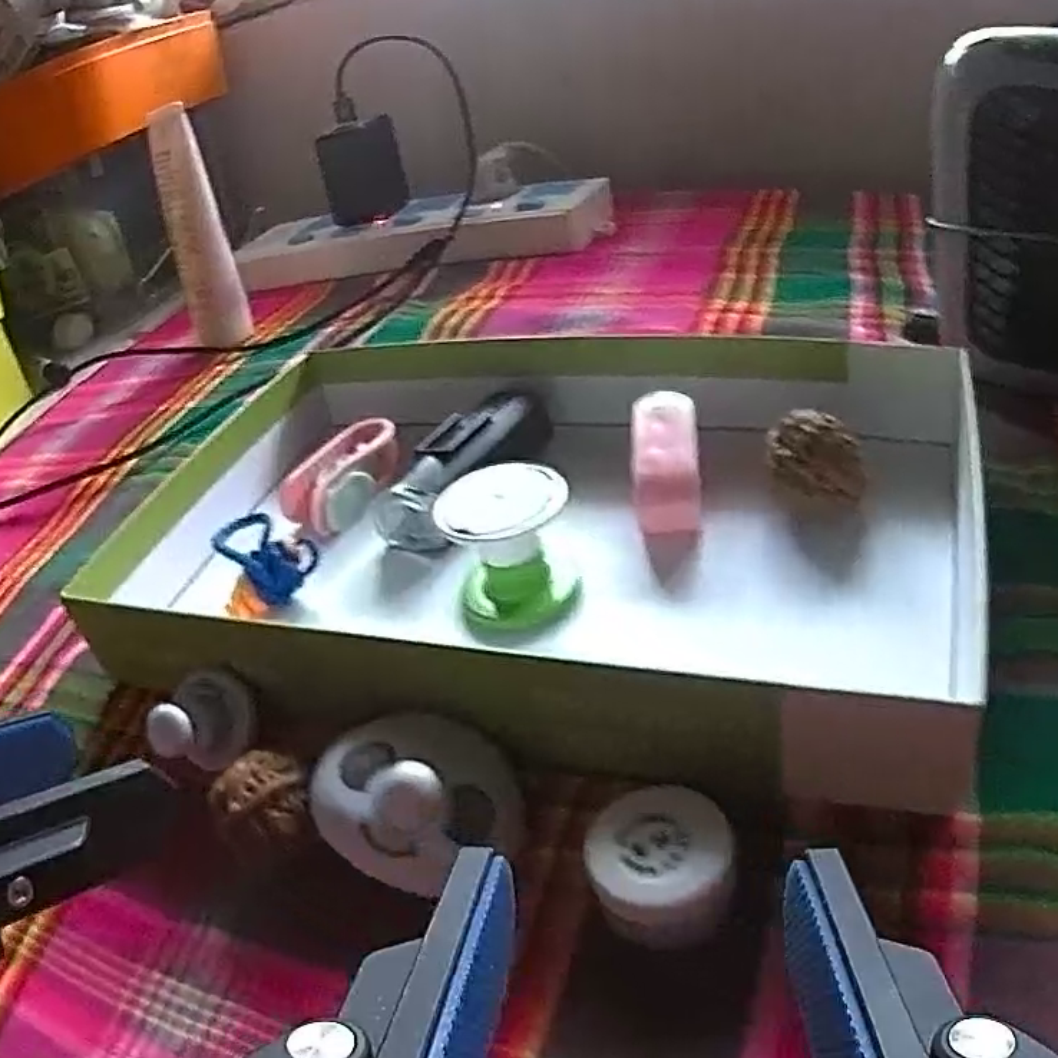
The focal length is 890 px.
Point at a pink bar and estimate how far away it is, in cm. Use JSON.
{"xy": [665, 465], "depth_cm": 23.9}
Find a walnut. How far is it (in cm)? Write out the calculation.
Position in the image: (817, 453)
Opposite edges: (767, 445), (863, 461)
Size in pixels = √((863 - 767)² + (461 - 445)²) = 97 px
Physical size ≈ 2.7 cm
Depth = focal length · physical size / size in pixels = 890 · 2.7 / 97 = 24.8 cm
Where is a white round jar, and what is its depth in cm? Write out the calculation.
Position in the image: (658, 845)
Opposite edges: (660, 784), (660, 949)
Size in pixels = 949 - 784 = 165 px
Physical size ≈ 3.1 cm
Depth = focal length · physical size / size in pixels = 890 · 3.1 / 165 = 16.7 cm
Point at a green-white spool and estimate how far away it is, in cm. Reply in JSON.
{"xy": [513, 549], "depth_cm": 22.1}
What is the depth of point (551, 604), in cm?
23.0
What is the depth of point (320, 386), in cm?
31.7
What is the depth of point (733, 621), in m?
0.22
